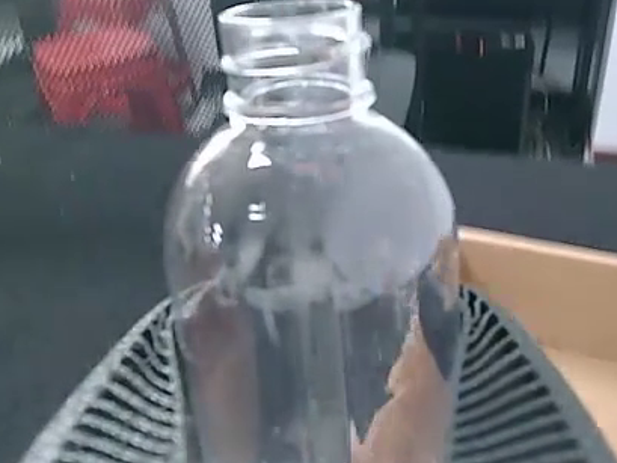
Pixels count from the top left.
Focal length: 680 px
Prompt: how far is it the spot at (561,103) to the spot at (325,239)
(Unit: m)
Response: 1.722 metres

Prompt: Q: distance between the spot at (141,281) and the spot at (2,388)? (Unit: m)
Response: 0.078 metres

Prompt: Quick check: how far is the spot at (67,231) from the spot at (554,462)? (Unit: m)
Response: 0.347 metres

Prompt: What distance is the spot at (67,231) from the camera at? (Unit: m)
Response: 0.404 metres

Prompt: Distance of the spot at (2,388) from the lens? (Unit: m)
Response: 0.317 metres

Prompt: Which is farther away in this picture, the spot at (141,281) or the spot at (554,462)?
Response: the spot at (141,281)

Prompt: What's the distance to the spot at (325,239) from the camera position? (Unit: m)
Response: 0.121 metres

